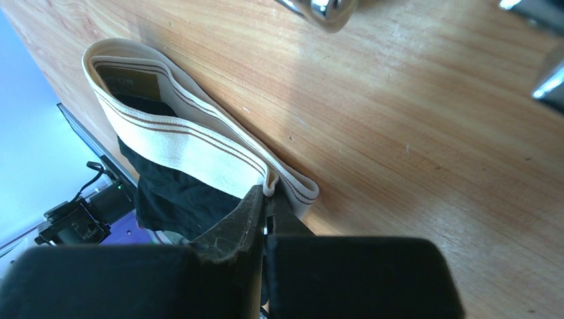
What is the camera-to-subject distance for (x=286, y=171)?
5.14 inches

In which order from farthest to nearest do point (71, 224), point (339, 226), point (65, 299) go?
point (71, 224)
point (339, 226)
point (65, 299)

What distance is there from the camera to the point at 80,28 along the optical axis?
23.7 centimetres

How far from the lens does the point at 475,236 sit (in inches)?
3.38

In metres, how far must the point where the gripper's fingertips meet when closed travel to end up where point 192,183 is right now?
0.073

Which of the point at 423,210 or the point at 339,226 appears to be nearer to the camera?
the point at 423,210

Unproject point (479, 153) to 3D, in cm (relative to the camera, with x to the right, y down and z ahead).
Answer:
(5.1, -0.1, 7.2)

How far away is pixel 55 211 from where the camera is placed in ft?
1.507

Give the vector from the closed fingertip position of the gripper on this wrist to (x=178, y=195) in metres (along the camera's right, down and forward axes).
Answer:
(-0.072, 0.011, 0.072)

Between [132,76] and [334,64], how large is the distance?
0.129 metres

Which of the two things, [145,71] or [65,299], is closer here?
[65,299]

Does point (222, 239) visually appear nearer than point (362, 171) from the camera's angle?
Yes

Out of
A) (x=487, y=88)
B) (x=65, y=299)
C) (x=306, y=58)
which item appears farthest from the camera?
(x=306, y=58)

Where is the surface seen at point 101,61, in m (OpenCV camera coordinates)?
(-0.099, -0.054, 0.158)

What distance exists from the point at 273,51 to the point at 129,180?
514mm

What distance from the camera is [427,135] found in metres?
0.079

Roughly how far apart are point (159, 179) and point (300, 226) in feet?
0.549

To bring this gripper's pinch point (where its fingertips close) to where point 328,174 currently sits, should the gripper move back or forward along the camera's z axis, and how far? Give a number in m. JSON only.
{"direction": "back", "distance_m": 0.031}

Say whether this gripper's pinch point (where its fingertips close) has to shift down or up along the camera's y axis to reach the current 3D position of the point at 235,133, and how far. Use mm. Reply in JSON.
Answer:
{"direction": "up", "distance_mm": 30}

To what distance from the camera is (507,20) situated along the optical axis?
0.180 feet

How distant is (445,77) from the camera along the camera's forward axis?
0.068 meters

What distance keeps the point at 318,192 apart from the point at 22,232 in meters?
0.924

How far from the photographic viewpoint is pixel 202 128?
14.8cm

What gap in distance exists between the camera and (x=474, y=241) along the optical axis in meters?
0.087

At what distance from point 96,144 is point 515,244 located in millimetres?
663

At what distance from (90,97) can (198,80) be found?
11.62 inches

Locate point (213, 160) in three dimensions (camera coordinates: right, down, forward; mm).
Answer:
(-36, 1, 156)
